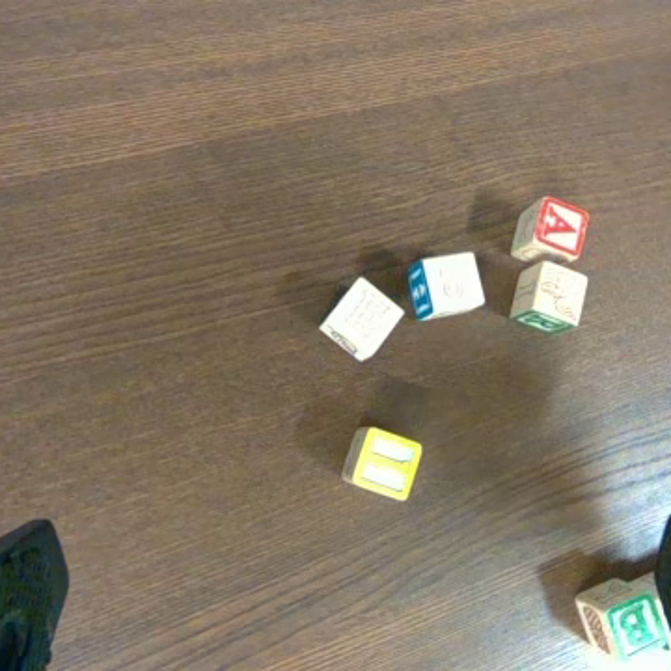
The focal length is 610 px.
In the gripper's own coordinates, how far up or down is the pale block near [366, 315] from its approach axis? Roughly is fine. Down by 6 centimetres.
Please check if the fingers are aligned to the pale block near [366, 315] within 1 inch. No.
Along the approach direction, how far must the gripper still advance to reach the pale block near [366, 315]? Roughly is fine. About 22 centimetres.
